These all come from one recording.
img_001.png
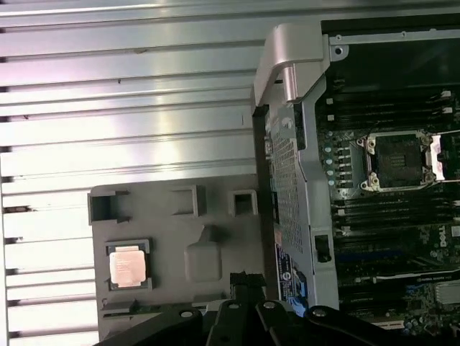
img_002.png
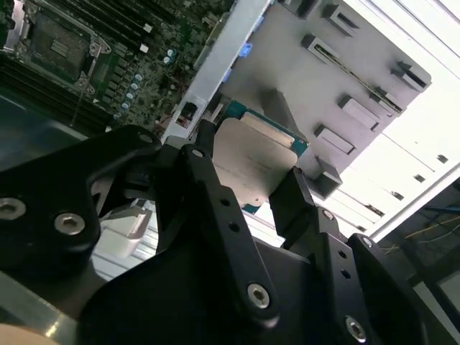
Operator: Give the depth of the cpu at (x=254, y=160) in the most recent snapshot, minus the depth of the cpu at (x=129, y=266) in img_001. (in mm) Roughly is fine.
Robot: -204 millimeters
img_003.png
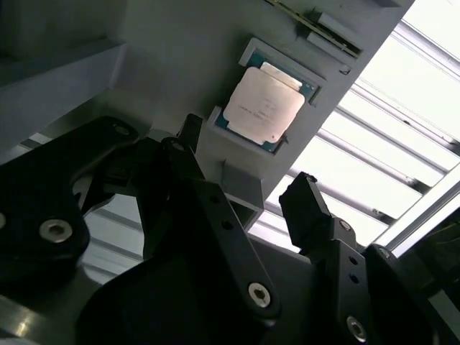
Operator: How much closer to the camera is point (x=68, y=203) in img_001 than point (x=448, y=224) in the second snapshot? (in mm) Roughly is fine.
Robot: 1078 millimeters
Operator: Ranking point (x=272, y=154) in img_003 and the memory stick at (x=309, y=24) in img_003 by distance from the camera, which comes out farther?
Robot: Point (x=272, y=154) in img_003
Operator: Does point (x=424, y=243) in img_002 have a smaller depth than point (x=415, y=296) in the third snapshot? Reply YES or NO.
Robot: NO
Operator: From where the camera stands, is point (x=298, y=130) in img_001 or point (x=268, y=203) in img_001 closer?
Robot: Point (x=298, y=130) in img_001
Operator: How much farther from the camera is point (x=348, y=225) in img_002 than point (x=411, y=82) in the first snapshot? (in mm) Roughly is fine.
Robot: 131 millimeters
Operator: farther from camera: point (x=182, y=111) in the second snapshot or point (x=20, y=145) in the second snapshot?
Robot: Point (x=20, y=145) in the second snapshot
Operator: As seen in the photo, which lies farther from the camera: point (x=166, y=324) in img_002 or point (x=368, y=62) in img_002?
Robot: Point (x=368, y=62) in img_002
